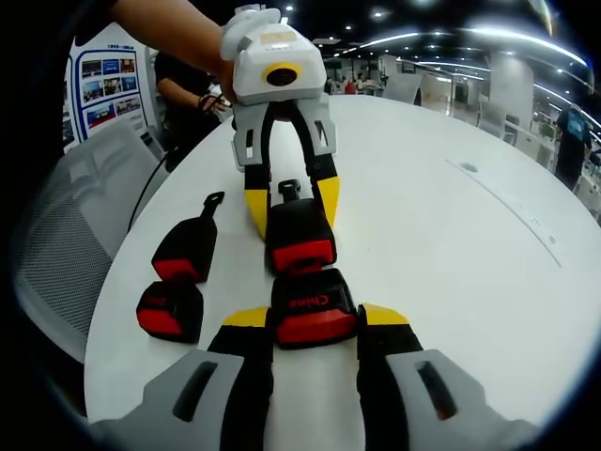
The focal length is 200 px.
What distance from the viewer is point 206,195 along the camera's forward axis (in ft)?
0.897

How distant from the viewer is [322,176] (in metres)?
0.176

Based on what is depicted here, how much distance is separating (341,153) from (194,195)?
0.259m

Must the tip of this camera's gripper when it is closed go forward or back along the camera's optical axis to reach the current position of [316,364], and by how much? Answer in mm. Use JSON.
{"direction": "back", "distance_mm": 27}

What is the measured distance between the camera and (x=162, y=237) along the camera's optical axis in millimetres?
208

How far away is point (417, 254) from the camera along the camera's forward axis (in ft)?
0.500

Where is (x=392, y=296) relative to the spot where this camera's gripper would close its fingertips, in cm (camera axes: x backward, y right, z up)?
(-0.2, 5.9, 1.0)

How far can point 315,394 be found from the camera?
83 mm

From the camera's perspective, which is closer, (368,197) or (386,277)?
(386,277)

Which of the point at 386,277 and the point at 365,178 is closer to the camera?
the point at 386,277

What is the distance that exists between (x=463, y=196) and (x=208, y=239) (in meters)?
0.312

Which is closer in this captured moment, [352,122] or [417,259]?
[417,259]

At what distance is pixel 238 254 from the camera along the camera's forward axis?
176mm

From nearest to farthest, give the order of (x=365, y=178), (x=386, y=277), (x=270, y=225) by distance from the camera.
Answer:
(x=386, y=277)
(x=270, y=225)
(x=365, y=178)

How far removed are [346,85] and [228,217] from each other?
4.771 metres

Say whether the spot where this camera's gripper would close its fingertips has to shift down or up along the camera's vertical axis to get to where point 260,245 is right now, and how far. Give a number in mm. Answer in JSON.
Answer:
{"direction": "up", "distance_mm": 42}

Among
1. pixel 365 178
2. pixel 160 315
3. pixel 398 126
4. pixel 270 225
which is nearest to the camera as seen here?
pixel 160 315

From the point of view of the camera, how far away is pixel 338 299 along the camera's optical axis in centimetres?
11.0

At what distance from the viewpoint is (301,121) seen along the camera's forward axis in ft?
0.555

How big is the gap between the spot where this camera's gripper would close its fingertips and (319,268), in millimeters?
35

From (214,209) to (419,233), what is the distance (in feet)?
0.776

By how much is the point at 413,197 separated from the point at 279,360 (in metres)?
0.219

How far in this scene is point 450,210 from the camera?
190 millimetres

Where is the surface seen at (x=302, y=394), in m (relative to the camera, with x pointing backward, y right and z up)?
(-0.084, -0.002, -0.098)

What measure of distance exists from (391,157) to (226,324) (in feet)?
1.111

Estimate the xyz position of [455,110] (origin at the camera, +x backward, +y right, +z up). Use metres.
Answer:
(-3.144, 3.556, 2.702)

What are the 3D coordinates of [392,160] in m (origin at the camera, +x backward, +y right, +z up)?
(-0.302, 0.146, 0.108)
